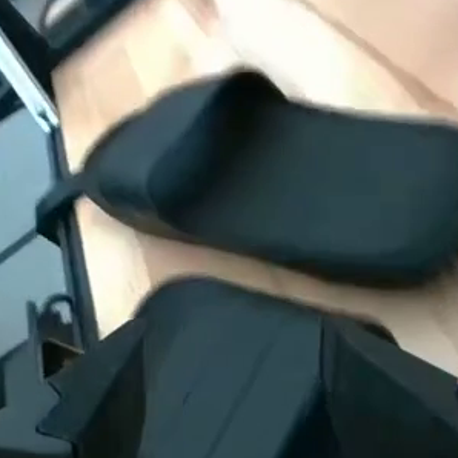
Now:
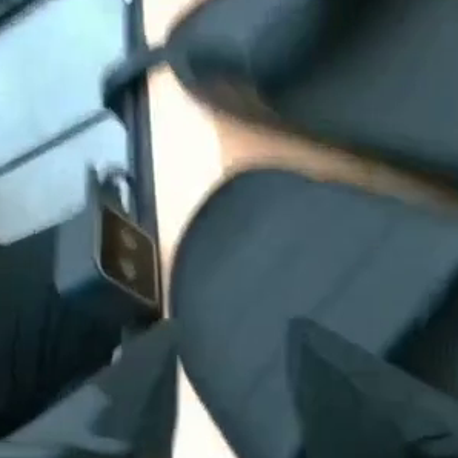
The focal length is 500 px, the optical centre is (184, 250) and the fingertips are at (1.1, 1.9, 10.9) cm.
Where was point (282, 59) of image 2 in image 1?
[175, 183]
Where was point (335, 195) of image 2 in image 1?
[245, 296]
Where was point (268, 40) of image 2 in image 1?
[162, 166]
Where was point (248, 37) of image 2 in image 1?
[144, 170]
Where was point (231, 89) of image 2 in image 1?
[139, 214]
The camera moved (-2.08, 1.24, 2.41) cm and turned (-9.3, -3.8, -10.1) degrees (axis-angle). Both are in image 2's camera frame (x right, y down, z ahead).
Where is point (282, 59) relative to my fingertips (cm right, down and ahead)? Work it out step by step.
Same point in image 1: (175, 183)
Lens distortion: small
With the camera's turn undone = (175, 183) rotated by (9.3, 3.8, 10.1) degrees = (228, 100)
Disparity in x = 228 - 282 = -54 px
Pixels from centre = 228 - 184 = 44 px
Depth = (focal length * move right - pixels from centre * move ahead) / disparity = (500 * (-2.08) - 44 * 2.41) / (-54) = (-1040 - 106.04) / (-54) = -1146.04 / (-54) = 21.2 cm
Right of the camera = (x - centre x) * depth / focal length = (282 - 184) * 21.2 / 500 = 4.2 cm
Down from the camera = (y - centre y) * depth / focal length = (59 - 250) * 21.2 / 500 = -8.1 cm
From the fingertips = (right, down, depth) - fingertips = (4.2, -8.1, 21.2) - (1.1, 1.9, 10.9) = (3.1, -10.0, 10.3) cm
Between the fingers? no
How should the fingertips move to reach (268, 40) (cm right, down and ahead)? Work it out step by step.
Same point in image 1: (162, 166)
Lens distortion: small
With the camera's turn undone = (162, 166) rotated by (9.3, 3.8, 10.1) degrees = (218, 80)
Disparity in x = 218 - 268 = -50 px
Pixels from centre = 218 - 184 = 34 px
Depth = (focal length * move right - pixels from centre * move ahead) / disparity = (500 * (-2.08) - 34 * 2.41) / (-50) = (-1040 - 81.94) / (-50) = -1121.94 / (-50) = 22.4 cm
Right of the camera = (x - centre x) * depth / focal length = (268 - 184) * 22.4 / 500 = 3.8 cm
Down from the camera = (y - centre y) * depth / focal length = (40 - 250) * 22.4 / 500 = -9.4 cm
From the fingertips = (right, down, depth) - fingertips = (3.8, -9.4, 22.4) - (1.1, 1.9, 10.9) = (2.7, -11.3, 11.5) cm
Between the fingers? no
